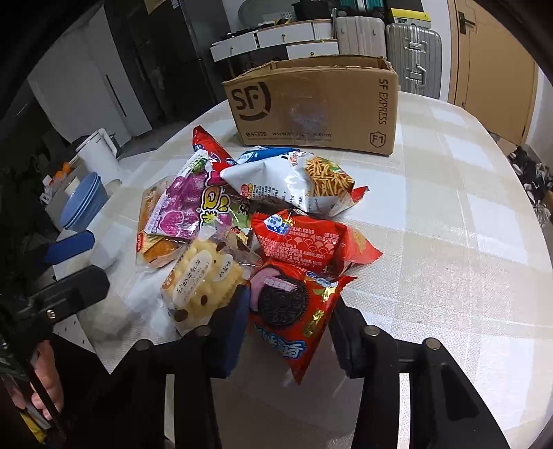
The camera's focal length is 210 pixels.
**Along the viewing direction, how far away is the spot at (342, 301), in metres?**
Close to 0.098 metres.

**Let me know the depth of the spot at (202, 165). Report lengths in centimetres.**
I'd estimate 16.7 centimetres.

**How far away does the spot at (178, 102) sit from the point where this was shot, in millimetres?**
Around 1823 millimetres.

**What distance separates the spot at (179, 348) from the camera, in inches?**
The camera is 2.5 inches from the spot at (179, 348).

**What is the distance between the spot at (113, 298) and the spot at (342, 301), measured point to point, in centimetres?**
It's about 23.7 centimetres.

